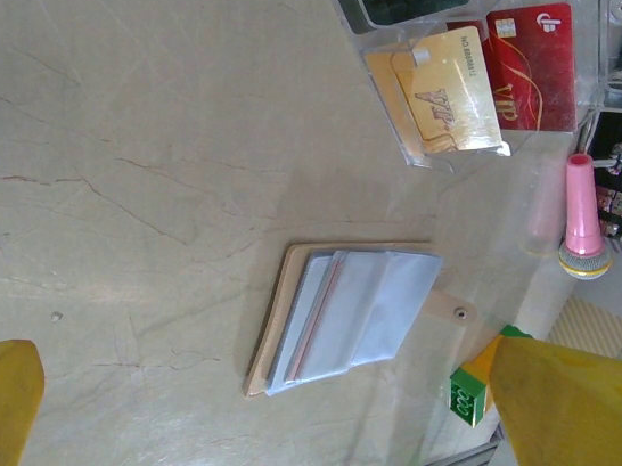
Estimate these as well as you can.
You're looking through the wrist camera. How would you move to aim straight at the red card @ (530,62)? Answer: Right 13.5 centimeters / up 3.4 centimeters
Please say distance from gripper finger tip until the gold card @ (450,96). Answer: 19.7 centimeters
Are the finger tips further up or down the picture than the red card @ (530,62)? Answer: Down
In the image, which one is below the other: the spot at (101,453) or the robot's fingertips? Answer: The spot at (101,453)
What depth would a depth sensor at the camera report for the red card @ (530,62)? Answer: 22.3 centimeters
